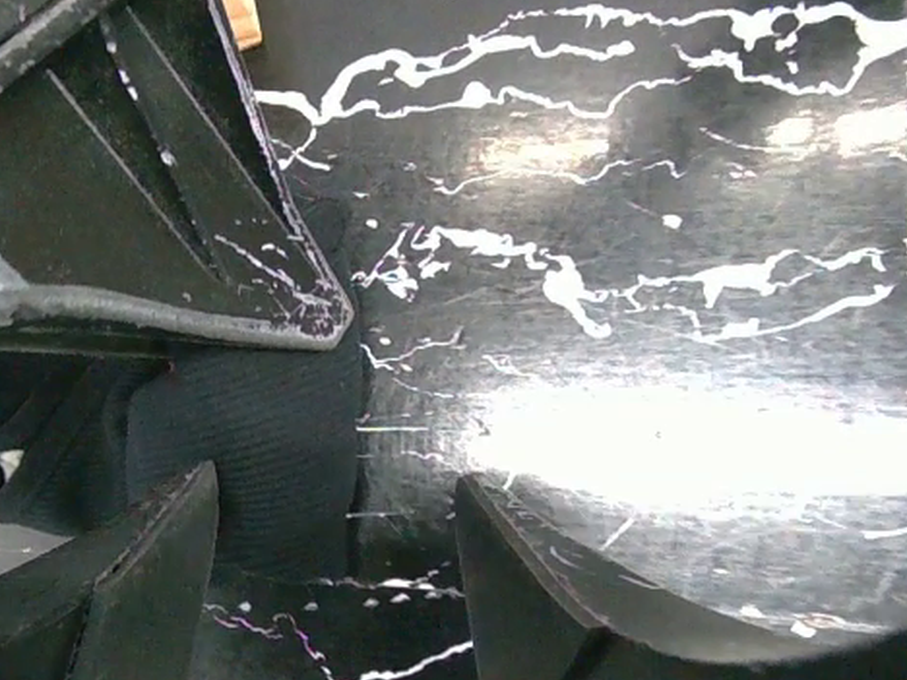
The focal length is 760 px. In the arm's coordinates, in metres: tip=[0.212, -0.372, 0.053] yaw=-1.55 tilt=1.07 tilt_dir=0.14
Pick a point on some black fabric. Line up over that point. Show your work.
Black fabric: at (103, 427)
Spot straight below the gripper: (367, 502)
Offset right in the image ≈ -0.065 m
Offset up in the image ≈ 0.018 m
Image right, in the arm's axes = (cos(yaw), sin(yaw)) = (cos(-1.55), sin(-1.55)) = (0.021, -1.000)
Image up, in the arm's axes = (-sin(yaw), cos(yaw)) = (1.000, 0.021)
Move = offset right × image right + offset up × image up = -0.065 × (0.021, -1.000) + 0.018 × (1.000, 0.021) = (0.017, 0.065) m
New position = tip + move = (0.212, -0.372) + (0.017, 0.065) = (0.229, -0.307) m
Length of the move = √(0.017² + 0.065²) = 0.067 m
Lined up before moving (within 0.02 m)? 0.067 ≥ 0.02, so no
